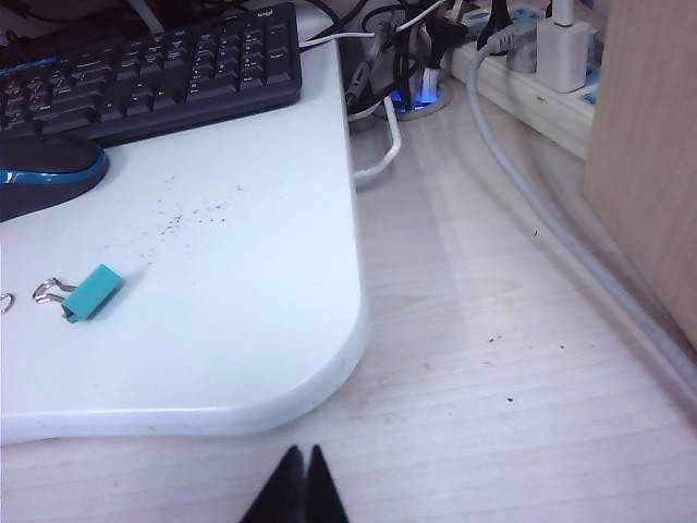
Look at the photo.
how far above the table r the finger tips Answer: 0.065 m
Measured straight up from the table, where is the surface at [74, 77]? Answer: 0.029 m
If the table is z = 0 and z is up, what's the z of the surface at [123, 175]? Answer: 0.000 m
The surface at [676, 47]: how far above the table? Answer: 0.058 m
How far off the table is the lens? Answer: 0.155 m
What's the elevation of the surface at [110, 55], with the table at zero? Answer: 0.029 m
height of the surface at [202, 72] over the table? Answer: 0.024 m
